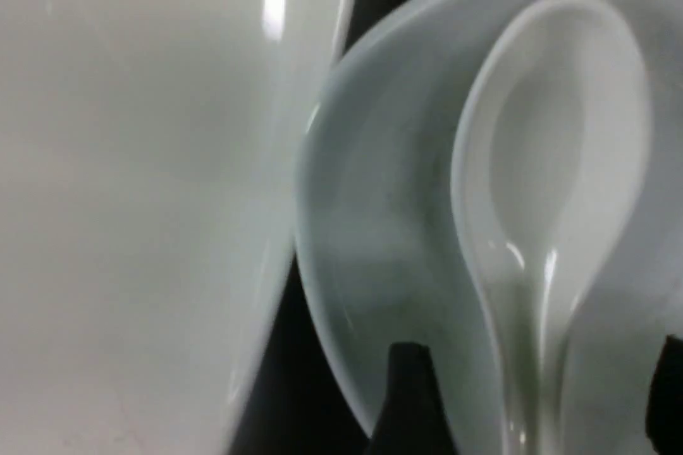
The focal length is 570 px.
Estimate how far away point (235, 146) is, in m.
0.13
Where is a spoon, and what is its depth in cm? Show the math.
Location: (553, 144)
Endpoints: (451, 194), (615, 244)
Apparent size = √((615 − 451)² + (244 − 194)²) = 171 px
Real size ≈ 4.0 cm
Distance = focal length × real size ÷ apparent size = 570 × 4.0 ÷ 171 = 13.3 cm
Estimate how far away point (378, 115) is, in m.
0.13
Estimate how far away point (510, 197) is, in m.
0.14
